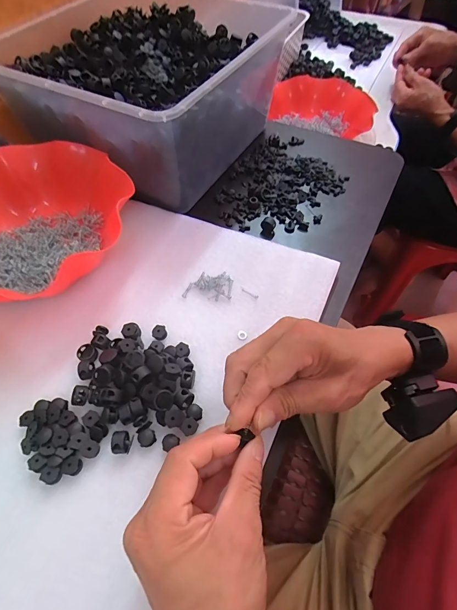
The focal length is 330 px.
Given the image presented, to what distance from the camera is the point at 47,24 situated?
440 millimetres

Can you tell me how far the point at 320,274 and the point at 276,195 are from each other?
0.14m

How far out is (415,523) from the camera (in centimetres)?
31.4

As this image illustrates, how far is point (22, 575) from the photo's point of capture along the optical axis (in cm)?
23.1

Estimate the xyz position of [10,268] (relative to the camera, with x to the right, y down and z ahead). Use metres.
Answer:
(-0.232, -0.039, 0.361)

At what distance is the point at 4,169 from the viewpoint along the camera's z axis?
405 millimetres

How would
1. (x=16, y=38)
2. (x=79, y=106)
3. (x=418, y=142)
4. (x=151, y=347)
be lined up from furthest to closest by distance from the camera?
1. (x=418, y=142)
2. (x=16, y=38)
3. (x=79, y=106)
4. (x=151, y=347)

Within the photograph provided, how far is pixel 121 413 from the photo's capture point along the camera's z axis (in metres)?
0.27

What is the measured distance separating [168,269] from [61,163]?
0.19 meters

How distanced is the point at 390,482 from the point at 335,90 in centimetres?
75.1

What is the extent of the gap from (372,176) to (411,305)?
46.98 inches

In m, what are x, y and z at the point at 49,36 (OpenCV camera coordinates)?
(-0.238, -0.356, 0.452)

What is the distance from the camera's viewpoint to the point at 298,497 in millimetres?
467

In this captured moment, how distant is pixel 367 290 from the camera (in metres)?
1.10

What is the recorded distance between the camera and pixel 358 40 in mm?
929

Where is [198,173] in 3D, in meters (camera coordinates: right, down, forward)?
(-0.038, -0.165, 0.423)

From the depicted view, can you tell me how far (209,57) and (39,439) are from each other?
518 mm

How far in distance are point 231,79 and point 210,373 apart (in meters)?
0.32

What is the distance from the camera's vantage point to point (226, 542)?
0.598 feet

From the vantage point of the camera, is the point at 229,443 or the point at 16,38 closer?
the point at 229,443

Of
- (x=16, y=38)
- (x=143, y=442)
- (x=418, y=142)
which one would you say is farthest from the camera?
(x=418, y=142)

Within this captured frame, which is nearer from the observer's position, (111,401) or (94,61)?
(111,401)
